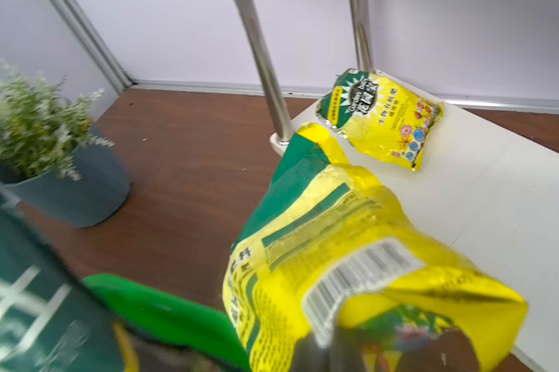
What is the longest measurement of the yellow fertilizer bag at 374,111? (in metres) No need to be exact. 0.13m
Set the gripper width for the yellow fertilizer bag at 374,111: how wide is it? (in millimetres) 91mm
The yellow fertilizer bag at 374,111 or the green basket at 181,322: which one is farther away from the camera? The yellow fertilizer bag
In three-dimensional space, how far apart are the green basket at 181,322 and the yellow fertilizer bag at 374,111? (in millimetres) 290mm
